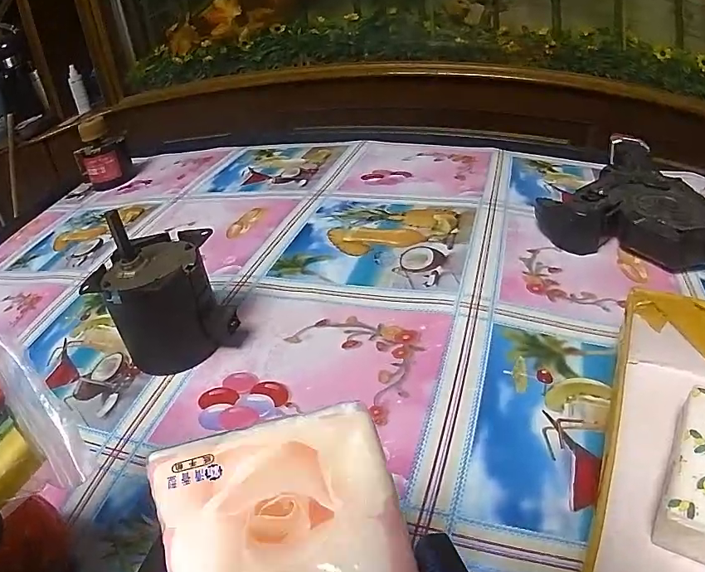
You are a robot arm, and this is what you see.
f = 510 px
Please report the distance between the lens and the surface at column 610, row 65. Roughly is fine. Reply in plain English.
It's roughly 39 in from the lens.
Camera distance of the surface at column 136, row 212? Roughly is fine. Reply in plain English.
Estimated at 19 in.
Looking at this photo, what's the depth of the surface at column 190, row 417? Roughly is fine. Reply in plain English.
It's 9 in away.
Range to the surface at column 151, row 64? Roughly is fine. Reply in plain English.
Roughly 51 in.
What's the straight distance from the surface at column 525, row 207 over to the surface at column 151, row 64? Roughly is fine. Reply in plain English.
50 in
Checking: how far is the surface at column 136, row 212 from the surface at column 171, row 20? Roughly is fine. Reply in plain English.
Estimated: 42 in.
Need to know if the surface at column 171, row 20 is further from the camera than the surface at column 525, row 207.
yes
